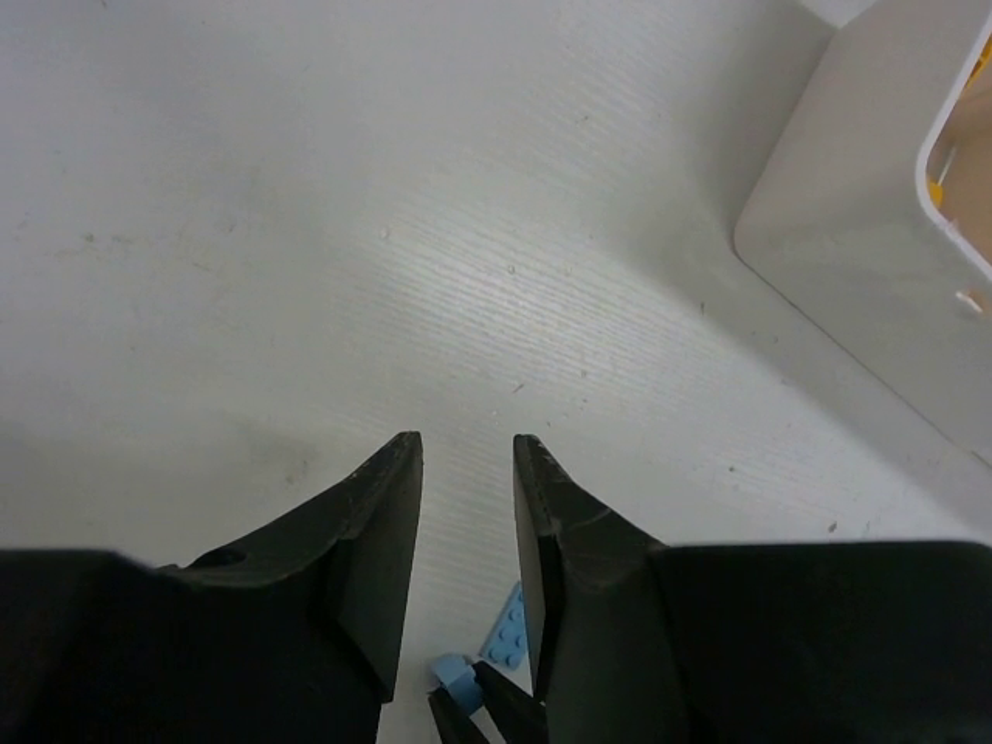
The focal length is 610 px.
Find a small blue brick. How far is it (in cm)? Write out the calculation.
Position in the image: (453, 670)
Opposite edges: (439, 658), (482, 703)
Size in pixels = √((482 − 439)² + (703 − 658)²) = 62 px
Actual size ≈ 2.2 cm
Depth = focal length × actual size ÷ size in pixels = 610 × 2.2 ÷ 62 = 21.6 cm
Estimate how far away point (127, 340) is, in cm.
18.6
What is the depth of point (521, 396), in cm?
23.3
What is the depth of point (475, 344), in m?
0.225
